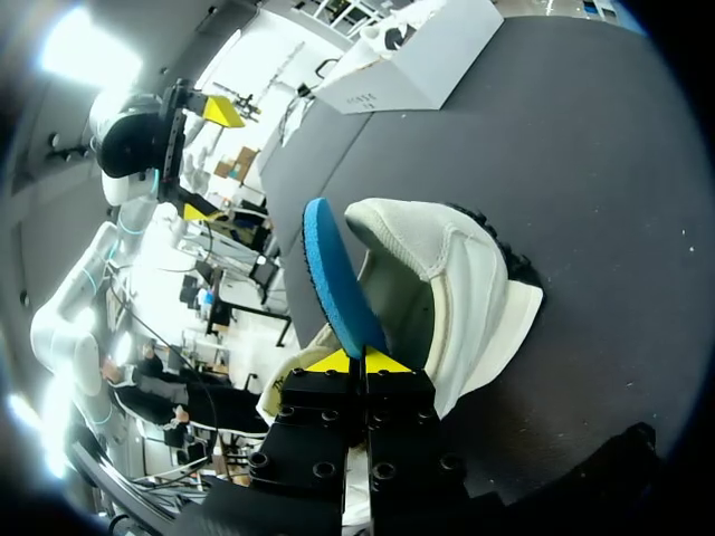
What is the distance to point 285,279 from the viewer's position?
0.464m

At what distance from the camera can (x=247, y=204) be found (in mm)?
3972

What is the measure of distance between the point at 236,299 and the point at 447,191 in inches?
89.94

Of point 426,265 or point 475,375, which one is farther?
point 475,375

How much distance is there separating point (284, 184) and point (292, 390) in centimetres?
76.5

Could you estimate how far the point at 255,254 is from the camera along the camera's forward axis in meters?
1.979

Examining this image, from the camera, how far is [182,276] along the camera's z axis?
12.824ft

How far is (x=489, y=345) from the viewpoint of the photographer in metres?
0.132

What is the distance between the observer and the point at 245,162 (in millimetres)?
3535

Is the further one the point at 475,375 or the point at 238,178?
the point at 238,178

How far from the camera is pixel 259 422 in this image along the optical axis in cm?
150.5

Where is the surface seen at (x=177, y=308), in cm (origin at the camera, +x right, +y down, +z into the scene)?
(-387.7, 96.8, 387.3)

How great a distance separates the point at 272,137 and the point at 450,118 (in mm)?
2121

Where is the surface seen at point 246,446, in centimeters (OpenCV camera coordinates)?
(-151.4, 245.0, 218.6)

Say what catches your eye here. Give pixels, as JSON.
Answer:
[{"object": "insole", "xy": [334, 280]}]

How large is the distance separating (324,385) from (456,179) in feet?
0.697

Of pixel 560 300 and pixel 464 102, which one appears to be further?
pixel 464 102

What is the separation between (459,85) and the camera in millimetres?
236
